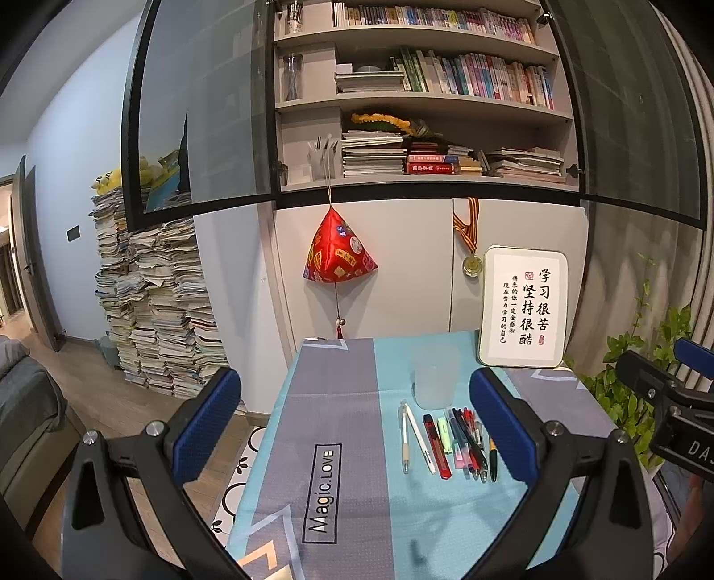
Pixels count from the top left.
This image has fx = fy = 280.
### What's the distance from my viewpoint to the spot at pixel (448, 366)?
0.376 meters

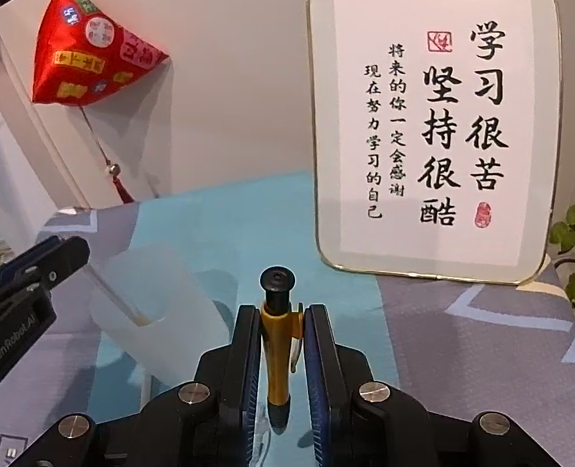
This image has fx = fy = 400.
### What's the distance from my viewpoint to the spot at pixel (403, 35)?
0.251 meters

